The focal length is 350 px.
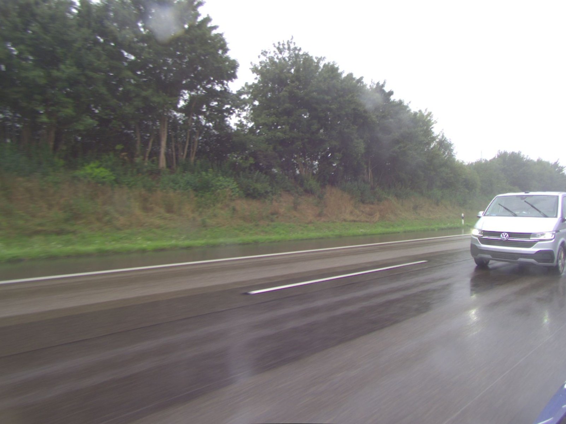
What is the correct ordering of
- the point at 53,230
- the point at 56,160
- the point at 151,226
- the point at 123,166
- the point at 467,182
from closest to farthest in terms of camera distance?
the point at 53,230
the point at 151,226
the point at 56,160
the point at 123,166
the point at 467,182

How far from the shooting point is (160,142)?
20923mm

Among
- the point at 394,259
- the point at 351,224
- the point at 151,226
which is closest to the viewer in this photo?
the point at 394,259

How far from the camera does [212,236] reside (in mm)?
16764

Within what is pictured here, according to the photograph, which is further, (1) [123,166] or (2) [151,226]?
(1) [123,166]

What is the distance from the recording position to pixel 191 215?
1754 centimetres

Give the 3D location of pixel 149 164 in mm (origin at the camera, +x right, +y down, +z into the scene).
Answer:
(-7036, -2406, 18716)

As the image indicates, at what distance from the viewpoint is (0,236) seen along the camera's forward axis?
1265 centimetres

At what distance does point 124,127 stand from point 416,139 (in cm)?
2583

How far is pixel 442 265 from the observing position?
342 inches

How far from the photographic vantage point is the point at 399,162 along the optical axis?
1368 inches

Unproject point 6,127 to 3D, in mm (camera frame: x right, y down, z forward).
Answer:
(-14172, -4218, 18508)

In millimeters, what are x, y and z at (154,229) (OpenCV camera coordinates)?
(-5669, 755, 15748)

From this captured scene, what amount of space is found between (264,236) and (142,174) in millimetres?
7085

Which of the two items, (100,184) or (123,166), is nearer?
(100,184)

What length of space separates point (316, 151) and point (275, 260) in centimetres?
1859

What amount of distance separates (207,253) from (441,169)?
2847 cm

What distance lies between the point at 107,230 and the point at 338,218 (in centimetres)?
1443

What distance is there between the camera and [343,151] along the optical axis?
28343 millimetres

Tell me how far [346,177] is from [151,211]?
18.4m

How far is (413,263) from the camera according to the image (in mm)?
9175

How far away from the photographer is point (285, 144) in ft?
90.2

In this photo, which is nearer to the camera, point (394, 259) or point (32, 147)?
point (394, 259)
